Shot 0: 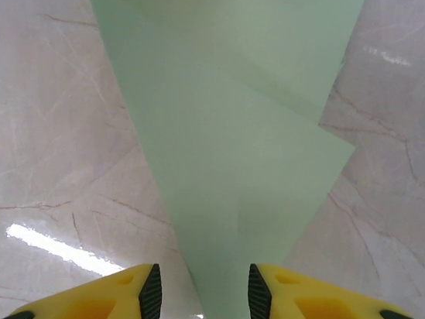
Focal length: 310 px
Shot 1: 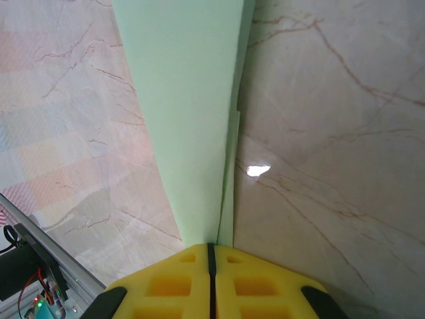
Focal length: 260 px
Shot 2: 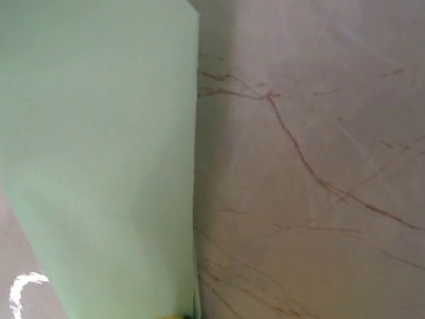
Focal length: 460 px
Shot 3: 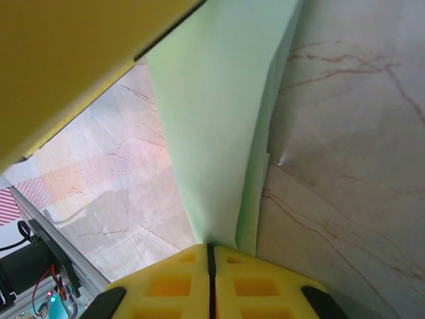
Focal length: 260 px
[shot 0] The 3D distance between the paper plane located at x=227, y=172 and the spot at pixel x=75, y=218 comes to 6.7cm.
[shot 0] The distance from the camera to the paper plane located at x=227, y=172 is 12.6cm.
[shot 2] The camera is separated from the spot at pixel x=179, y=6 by 6.5cm.
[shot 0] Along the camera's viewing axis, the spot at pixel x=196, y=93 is 12.7cm out.
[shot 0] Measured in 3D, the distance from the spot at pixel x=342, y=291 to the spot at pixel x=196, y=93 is 8.9cm.
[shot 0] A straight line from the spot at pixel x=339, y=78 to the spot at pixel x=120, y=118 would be 9.2cm long.
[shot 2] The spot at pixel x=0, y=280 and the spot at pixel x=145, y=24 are 7.7cm apart.
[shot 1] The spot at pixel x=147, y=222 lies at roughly 12.2cm from the camera.
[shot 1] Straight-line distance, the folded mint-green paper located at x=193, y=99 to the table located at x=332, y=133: 3.7cm.
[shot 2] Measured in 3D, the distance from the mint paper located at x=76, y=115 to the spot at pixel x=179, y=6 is 2.7cm.
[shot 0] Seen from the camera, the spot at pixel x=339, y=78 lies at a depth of 12.7cm.
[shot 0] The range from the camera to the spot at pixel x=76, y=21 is 12.8cm.
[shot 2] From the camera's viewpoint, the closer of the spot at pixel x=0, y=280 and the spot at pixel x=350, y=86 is the spot at pixel x=350, y=86.
